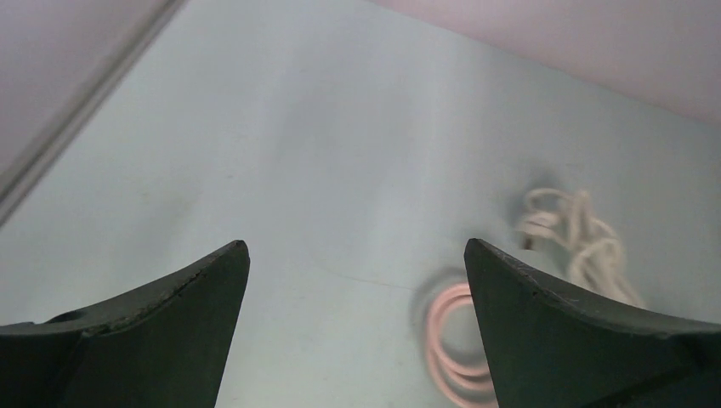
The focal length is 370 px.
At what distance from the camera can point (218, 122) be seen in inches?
14.74

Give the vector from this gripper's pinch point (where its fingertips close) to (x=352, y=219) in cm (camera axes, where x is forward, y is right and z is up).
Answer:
(20.7, -0.8, 0.3)

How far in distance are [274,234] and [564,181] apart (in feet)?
1.146

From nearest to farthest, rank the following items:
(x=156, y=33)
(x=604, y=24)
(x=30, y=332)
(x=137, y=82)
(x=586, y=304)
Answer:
(x=30, y=332)
(x=586, y=304)
(x=137, y=82)
(x=156, y=33)
(x=604, y=24)

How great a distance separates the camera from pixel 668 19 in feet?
1.512

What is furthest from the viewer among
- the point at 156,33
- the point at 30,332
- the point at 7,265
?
the point at 156,33

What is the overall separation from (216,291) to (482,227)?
32.0 cm

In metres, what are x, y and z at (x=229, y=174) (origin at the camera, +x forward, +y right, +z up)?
(0.350, -0.129, 0.029)

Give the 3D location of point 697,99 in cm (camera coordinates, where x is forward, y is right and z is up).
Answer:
(54.3, 50.1, 15.9)

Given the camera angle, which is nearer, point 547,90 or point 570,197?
point 570,197

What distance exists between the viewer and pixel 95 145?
334mm

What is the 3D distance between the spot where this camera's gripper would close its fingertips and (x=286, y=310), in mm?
181

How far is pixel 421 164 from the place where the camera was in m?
0.406

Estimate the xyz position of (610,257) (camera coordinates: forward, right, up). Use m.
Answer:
(0.358, 0.245, -0.053)

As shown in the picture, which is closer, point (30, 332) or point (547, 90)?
point (30, 332)

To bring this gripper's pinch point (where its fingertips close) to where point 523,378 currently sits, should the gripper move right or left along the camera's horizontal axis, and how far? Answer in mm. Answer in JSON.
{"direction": "right", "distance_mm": 45}

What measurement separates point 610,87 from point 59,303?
719mm

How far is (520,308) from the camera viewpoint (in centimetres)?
9.7

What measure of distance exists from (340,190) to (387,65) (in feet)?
0.656

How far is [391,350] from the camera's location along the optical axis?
309 millimetres

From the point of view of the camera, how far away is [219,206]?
33.3 cm

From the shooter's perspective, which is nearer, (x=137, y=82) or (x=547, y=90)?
(x=137, y=82)

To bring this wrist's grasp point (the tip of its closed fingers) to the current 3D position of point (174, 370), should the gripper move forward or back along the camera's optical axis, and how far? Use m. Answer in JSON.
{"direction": "back", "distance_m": 0.059}

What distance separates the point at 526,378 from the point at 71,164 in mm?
387

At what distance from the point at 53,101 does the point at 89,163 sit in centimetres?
10.3

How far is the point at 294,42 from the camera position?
0.450 meters

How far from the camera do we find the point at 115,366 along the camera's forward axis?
69mm
